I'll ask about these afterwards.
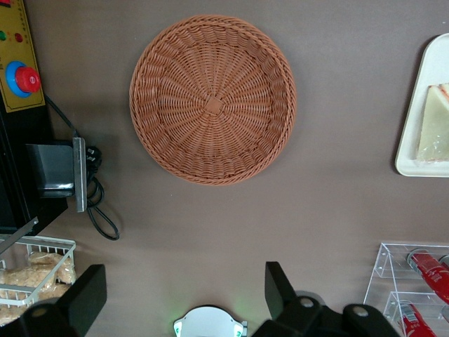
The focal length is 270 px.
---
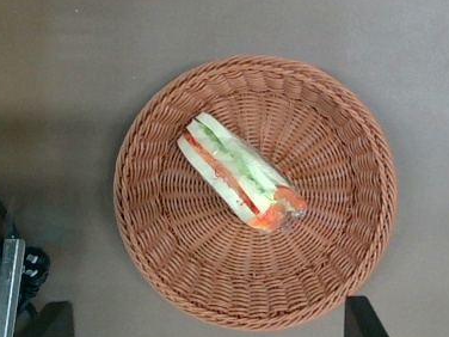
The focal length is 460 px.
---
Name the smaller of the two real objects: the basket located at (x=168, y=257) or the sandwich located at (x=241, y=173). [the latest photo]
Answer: The sandwich.
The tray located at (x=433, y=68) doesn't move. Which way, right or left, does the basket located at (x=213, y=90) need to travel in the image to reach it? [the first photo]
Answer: Right.
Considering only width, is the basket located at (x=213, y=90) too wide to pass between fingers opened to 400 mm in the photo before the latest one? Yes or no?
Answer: No.
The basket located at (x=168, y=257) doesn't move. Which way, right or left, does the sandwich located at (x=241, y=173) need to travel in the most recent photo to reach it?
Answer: Left.
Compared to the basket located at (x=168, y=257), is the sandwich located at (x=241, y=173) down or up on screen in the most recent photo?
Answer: Up.
